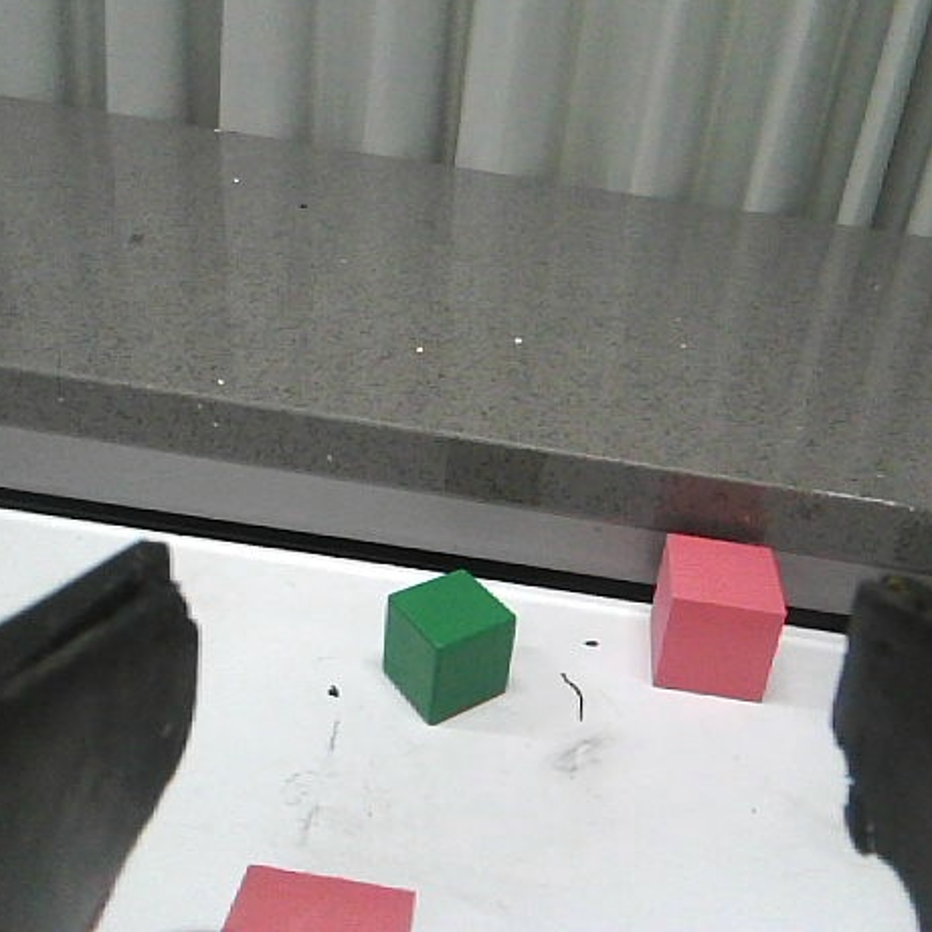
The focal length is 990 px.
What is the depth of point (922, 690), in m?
0.089
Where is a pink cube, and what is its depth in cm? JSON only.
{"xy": [720, 599], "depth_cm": 51.2}
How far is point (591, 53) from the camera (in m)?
1.107
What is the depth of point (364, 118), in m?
1.128
